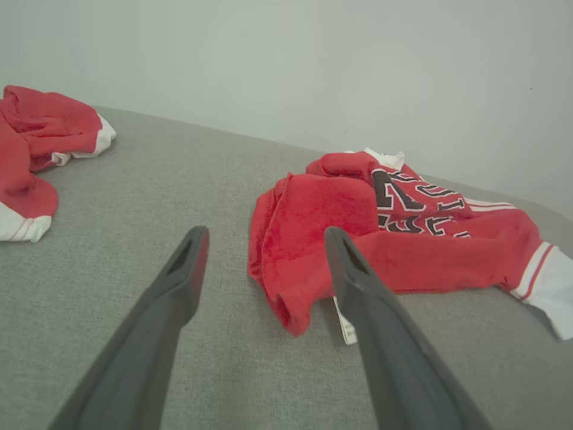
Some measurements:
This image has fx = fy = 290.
- proximity winner point 37,314 vs point 392,243: point 37,314
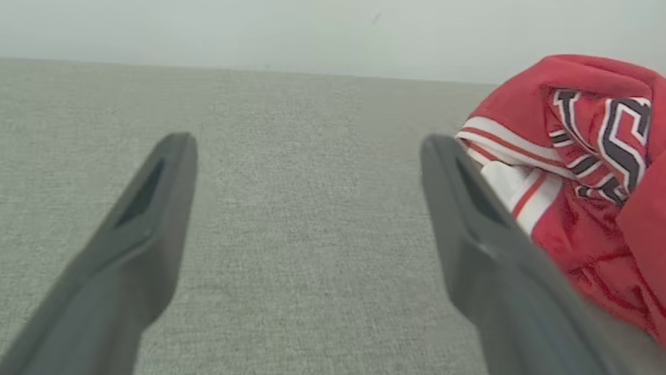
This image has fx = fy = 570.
- proximity winner point 313,313 vs point 583,28: point 313,313
